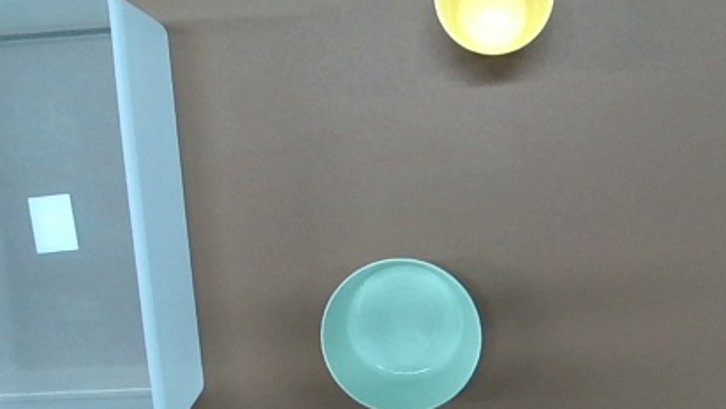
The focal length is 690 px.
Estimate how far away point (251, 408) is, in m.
0.57
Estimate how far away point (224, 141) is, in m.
0.54
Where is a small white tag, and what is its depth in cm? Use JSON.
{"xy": [53, 219], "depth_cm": 55.3}
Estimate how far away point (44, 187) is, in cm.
54.9
